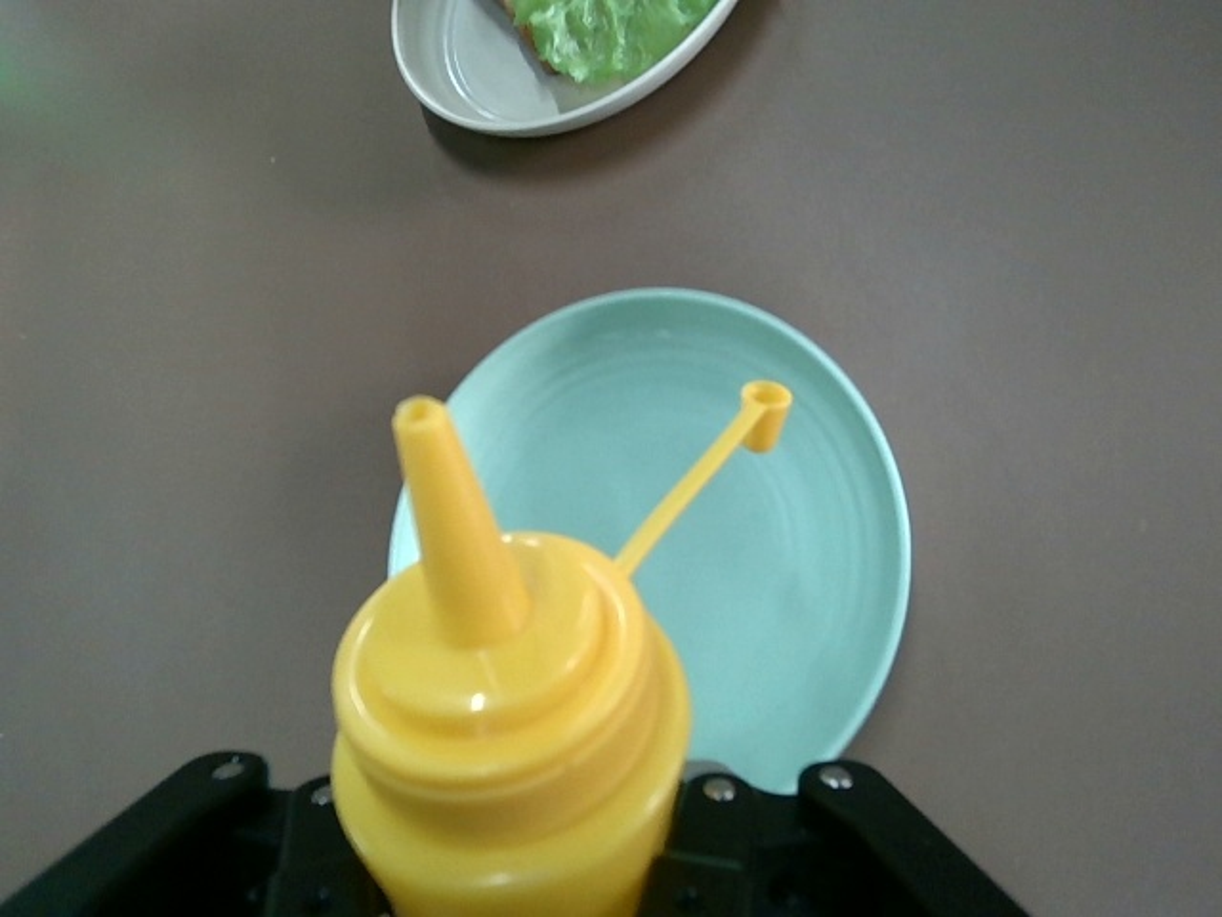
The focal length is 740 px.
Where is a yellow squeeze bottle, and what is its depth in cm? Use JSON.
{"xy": [508, 726], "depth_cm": 8.9}
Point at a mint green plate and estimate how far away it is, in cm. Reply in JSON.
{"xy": [766, 575], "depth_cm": 25.8}
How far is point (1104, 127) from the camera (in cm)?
26.1
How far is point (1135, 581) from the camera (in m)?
0.225
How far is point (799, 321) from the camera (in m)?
0.286
